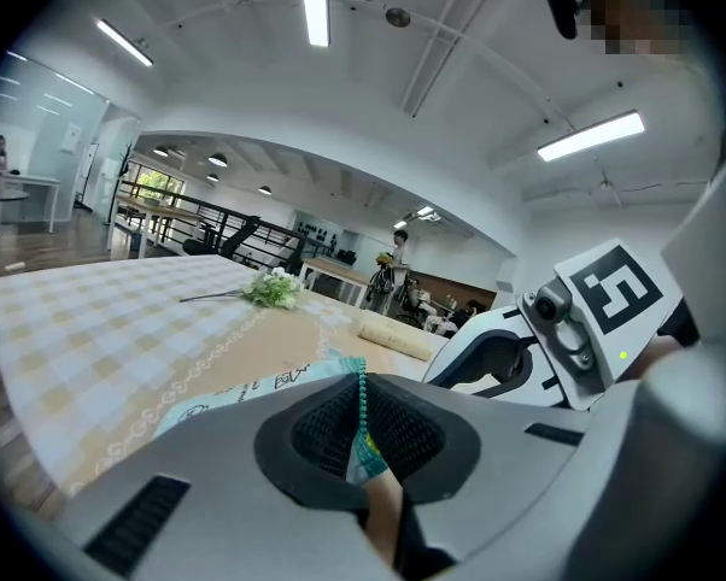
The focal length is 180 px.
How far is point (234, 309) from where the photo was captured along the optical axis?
365 mm

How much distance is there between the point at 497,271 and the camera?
343.9 cm

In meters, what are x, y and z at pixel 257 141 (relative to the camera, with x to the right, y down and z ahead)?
(-1.715, -2.437, 2.210)

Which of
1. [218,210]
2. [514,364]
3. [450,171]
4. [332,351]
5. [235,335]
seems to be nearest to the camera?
[514,364]

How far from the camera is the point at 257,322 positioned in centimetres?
36.2

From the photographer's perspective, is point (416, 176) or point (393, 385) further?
point (416, 176)

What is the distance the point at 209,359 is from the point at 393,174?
305.0 cm

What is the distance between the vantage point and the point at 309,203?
15.118ft

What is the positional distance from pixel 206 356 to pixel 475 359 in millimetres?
334

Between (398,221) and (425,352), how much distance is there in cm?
506.1

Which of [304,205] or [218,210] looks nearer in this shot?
[218,210]

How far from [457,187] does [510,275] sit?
6.594 feet

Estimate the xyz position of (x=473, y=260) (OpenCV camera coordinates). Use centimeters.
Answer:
(276.4, -73.2, 415.2)

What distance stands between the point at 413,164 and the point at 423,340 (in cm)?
295.0

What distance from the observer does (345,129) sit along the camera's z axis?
7.442 feet

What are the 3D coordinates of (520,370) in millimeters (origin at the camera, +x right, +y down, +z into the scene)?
(130, 67, 118)

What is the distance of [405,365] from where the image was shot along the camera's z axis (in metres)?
0.442

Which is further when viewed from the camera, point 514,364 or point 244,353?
point 244,353

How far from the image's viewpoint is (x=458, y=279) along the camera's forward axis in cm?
438.8

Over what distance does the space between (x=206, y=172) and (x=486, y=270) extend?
800.6cm

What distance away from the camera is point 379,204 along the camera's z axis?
483.4 centimetres

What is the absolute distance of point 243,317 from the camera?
0.352 metres

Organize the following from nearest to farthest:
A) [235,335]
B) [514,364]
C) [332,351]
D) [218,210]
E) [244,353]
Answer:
[514,364] → [244,353] → [235,335] → [332,351] → [218,210]
